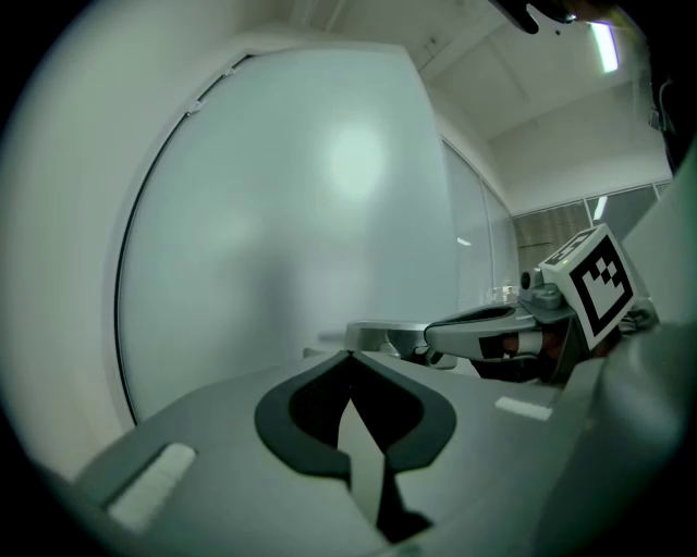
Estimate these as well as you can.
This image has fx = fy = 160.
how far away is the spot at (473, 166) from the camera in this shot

About 1.138 meters from the camera.

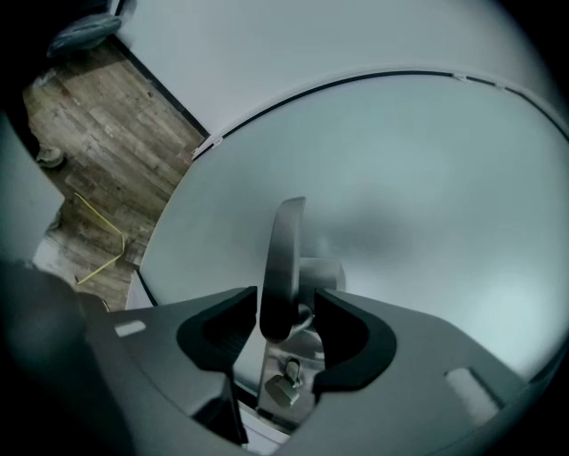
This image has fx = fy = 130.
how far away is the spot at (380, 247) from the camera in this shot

About 0.140 meters from the camera.

